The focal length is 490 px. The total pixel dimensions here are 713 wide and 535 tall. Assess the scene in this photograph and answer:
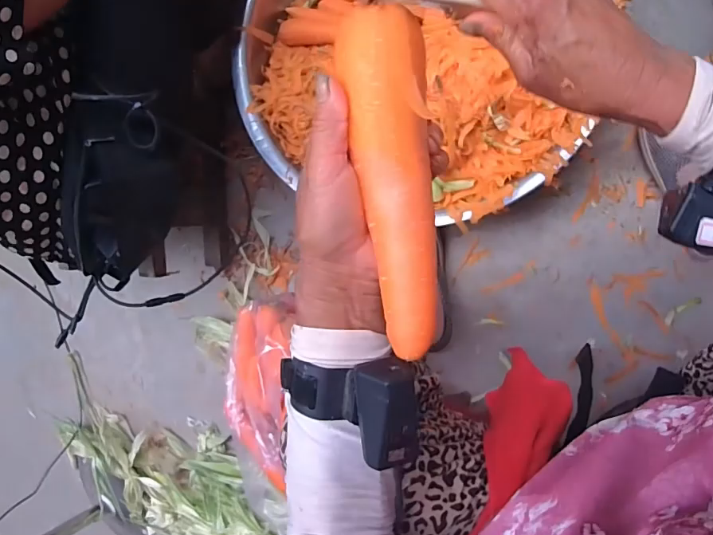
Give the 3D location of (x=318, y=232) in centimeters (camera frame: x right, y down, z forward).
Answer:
(-2.1, -2.0, 27.4)

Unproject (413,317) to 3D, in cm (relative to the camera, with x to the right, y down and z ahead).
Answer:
(3.1, 2.8, 26.9)

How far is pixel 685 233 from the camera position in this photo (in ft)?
0.717

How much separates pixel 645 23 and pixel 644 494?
0.688m

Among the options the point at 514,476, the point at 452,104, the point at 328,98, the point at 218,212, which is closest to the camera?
the point at 328,98

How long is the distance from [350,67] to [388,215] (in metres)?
0.088

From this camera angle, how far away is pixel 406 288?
0.269 meters

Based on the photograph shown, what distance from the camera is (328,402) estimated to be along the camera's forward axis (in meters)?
0.296

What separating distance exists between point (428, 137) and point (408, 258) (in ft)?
0.243

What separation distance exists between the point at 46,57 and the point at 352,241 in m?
0.456

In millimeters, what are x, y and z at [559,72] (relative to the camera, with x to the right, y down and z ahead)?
(104, -100, 222)

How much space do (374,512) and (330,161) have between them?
23.5 cm

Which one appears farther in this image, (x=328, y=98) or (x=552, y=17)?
(x=328, y=98)

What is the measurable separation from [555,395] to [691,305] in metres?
0.310

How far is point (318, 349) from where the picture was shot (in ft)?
0.964

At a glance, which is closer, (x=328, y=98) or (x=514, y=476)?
(x=328, y=98)

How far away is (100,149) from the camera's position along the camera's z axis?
522mm

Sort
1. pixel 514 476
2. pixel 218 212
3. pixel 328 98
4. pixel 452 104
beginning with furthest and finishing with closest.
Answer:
1. pixel 218 212
2. pixel 452 104
3. pixel 514 476
4. pixel 328 98

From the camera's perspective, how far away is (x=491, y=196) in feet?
1.859

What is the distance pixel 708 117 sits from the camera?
0.191 metres

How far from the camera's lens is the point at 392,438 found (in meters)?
0.270

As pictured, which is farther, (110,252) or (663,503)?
(110,252)

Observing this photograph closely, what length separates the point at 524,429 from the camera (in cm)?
44.2
